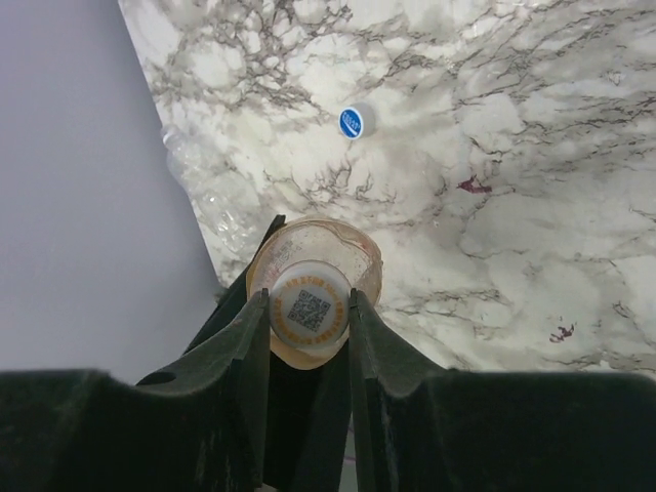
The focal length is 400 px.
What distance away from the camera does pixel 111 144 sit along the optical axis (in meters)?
0.634

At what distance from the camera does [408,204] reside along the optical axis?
0.364 metres

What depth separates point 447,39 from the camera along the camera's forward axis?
278 mm

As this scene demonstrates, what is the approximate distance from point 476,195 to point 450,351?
6.82 inches

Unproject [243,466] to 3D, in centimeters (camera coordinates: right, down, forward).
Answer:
(-1.7, 4.3, 7.9)

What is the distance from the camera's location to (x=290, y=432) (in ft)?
0.670

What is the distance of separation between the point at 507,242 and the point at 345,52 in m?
0.207

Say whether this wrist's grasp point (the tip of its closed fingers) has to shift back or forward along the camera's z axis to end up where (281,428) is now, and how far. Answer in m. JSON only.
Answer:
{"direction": "forward", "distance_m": 0.055}

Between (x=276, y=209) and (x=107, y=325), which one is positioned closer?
(x=276, y=209)

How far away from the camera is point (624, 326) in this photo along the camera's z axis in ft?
0.905

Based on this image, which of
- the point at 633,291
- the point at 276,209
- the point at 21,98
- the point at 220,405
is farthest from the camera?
the point at 21,98

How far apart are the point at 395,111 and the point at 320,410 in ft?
0.804

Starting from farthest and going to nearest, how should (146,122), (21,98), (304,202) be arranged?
(146,122), (21,98), (304,202)

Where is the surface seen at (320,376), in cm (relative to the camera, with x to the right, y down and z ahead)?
(-0.6, 7.1, 22.3)

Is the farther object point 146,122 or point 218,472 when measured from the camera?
point 146,122

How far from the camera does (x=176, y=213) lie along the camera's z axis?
2.359 ft

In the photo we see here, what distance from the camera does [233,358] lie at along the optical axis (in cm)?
8.6

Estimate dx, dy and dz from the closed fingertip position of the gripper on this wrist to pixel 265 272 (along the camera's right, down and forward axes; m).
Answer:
(-0.022, -0.010, 0.024)

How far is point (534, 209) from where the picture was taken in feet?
0.938

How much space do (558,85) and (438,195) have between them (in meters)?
0.120

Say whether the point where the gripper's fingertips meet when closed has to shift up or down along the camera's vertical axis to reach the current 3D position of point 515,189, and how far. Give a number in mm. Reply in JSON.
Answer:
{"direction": "up", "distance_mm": 63}

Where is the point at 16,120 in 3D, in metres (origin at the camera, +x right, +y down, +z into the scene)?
(-0.438, -0.179, 0.553)

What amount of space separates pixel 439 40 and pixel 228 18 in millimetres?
257

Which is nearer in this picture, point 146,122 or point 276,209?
point 276,209

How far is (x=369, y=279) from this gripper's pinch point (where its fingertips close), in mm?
41

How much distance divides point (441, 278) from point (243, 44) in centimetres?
31.9

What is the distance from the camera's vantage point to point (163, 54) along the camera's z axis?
1.811 ft
